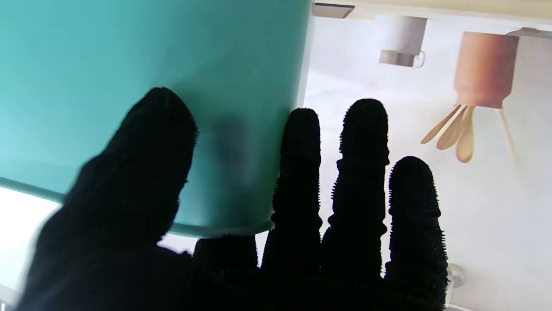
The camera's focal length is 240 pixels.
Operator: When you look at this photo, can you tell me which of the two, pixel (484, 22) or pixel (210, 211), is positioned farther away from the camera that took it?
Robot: pixel (484, 22)
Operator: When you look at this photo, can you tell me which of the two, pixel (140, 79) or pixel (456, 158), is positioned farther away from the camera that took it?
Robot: pixel (456, 158)
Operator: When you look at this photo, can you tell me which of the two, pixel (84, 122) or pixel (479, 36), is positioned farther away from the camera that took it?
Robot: pixel (479, 36)
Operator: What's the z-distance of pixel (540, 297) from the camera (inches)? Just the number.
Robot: 10.8
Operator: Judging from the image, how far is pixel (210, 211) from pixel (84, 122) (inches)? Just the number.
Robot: 3.0
